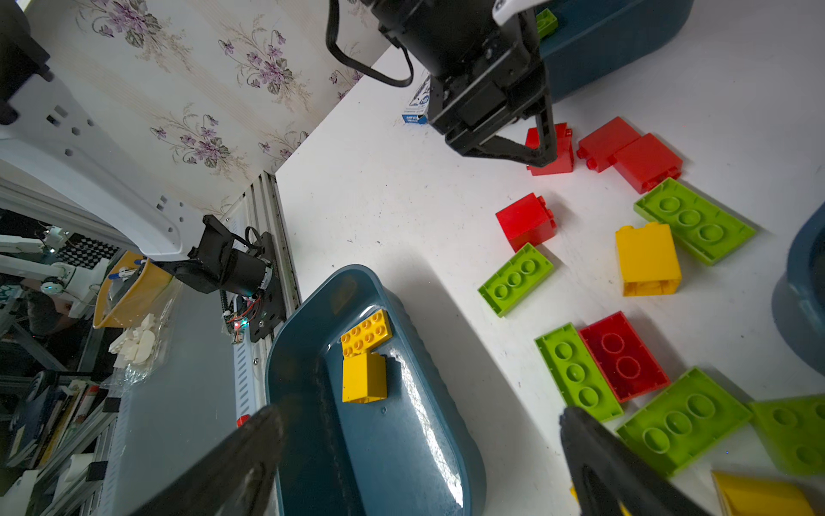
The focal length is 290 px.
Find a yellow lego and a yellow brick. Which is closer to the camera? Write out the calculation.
Yellow lego: at (649, 262), depth ≈ 19.9 cm
Yellow brick: at (365, 368), depth ≈ 28.5 cm
Depths: 19.9 < 28.5
Closer to the camera: yellow lego
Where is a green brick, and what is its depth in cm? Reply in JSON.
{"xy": [709, 231], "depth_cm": 20.7}
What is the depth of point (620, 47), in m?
0.28
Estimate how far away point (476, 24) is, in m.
0.16
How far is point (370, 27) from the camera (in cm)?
61.9
